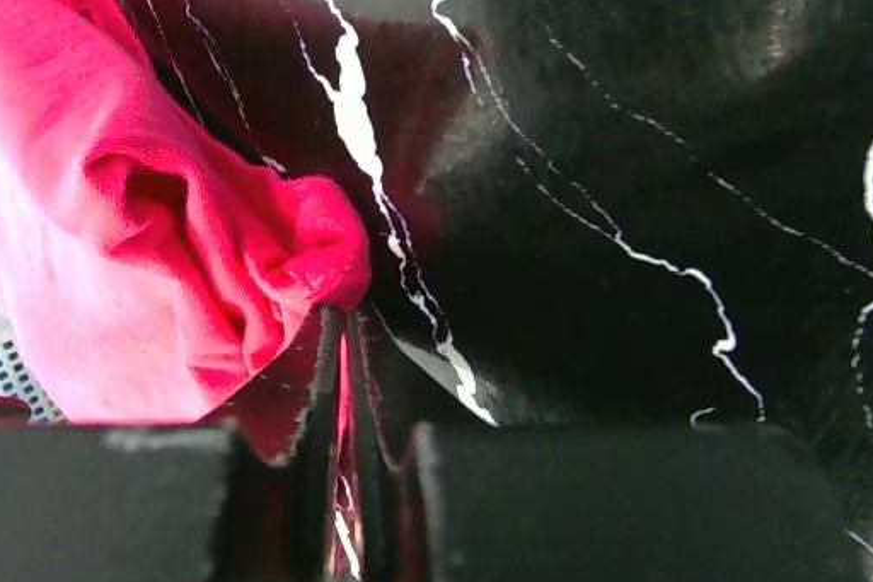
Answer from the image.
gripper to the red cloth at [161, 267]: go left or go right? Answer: Hmm, left.
